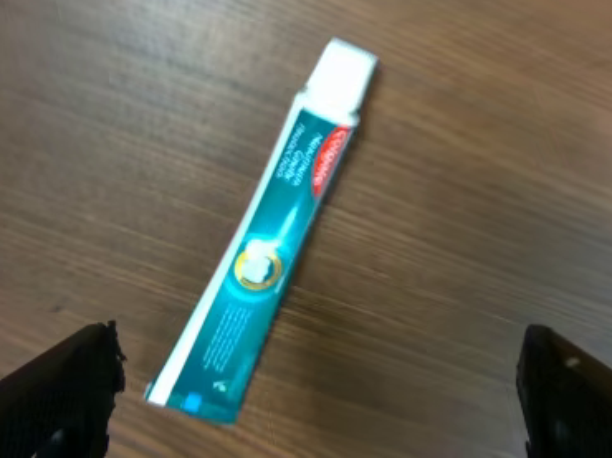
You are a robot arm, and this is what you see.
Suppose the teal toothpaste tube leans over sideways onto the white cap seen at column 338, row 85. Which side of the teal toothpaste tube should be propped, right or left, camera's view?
right
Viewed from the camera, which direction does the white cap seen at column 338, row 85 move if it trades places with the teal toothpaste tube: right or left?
left
